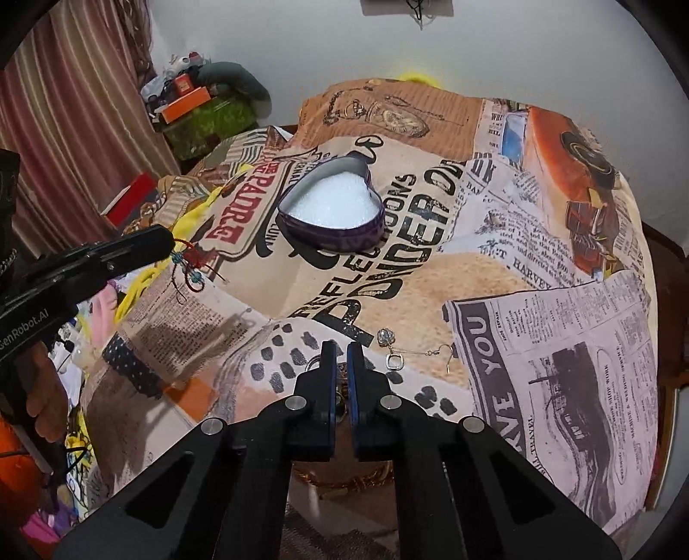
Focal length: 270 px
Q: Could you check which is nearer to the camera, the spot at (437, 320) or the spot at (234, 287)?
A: spot at (437, 320)
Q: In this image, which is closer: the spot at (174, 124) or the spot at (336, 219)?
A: spot at (336, 219)
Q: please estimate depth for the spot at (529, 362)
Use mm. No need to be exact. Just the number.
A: 143
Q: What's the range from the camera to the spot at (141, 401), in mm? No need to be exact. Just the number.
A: 143
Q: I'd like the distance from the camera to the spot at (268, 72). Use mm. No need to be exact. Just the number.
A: 1171
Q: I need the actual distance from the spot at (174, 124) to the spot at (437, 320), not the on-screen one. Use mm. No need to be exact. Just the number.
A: 1705
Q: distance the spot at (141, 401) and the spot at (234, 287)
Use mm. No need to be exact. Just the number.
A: 130
